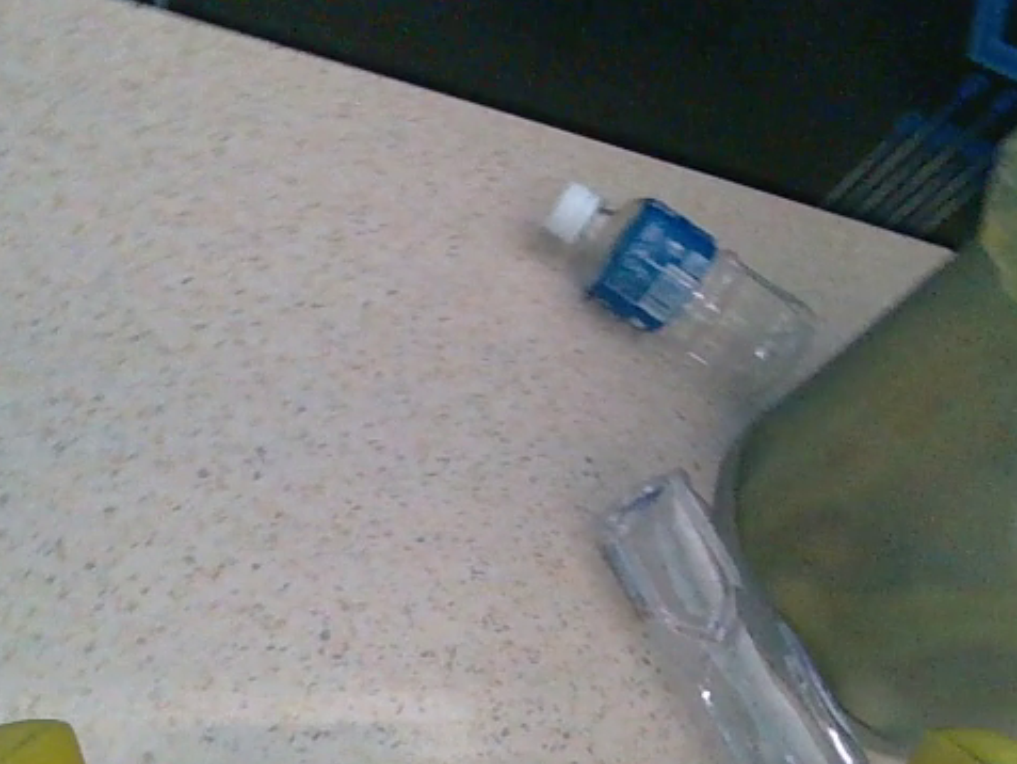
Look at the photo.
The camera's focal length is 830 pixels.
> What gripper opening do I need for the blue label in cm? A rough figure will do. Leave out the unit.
5
